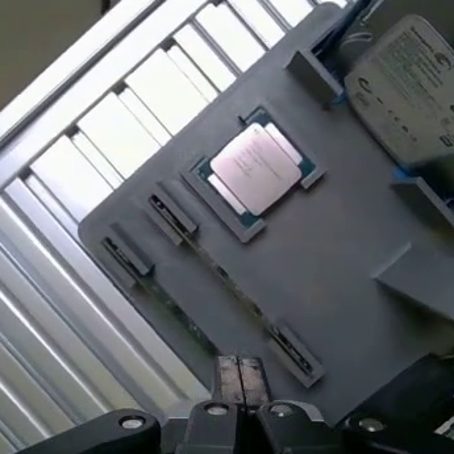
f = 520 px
gripper aperture needed for the silver processor chip seen at (257,167)?
a) 48 mm
b) 77 mm
a
What depth would a depth sensor at the camera report for the silver processor chip seen at (257,167)?
a) 490 mm
b) 295 mm
b
